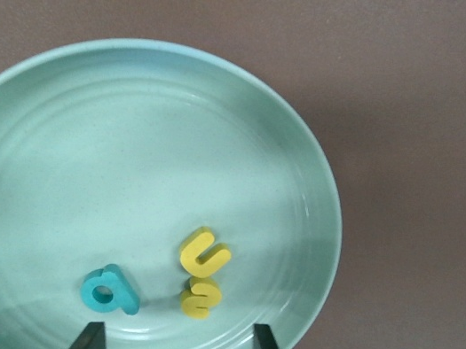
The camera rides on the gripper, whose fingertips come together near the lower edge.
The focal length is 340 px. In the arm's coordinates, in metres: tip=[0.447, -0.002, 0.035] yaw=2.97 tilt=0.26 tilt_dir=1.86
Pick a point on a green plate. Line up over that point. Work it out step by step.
Green plate: pixel (140, 159)
Going straight down, the gripper lands at: (176, 296)
Offset right in the image ≈ -0.015 m
Offset up in the image ≈ 0.080 m
Image right, in the arm's axes = (cos(yaw), sin(yaw)) = (cos(2.97), sin(2.97)) = (-0.985, 0.171)
Image up, in the arm's axes = (-sin(yaw), cos(yaw)) = (-0.171, -0.985)
Move = offset right · image right + offset up · image up = -0.015 · (-0.985, 0.171) + 0.080 · (-0.171, -0.985) = (0.001, -0.081) m
New position = tip + move = (0.447, -0.002) + (0.001, -0.081) = (0.448, -0.083) m
Distance to move = √(0.001² + (-0.081)²) = 0.081 m
Already lined up (within 0.02 m)? 0.081 ≥ 0.02, so no
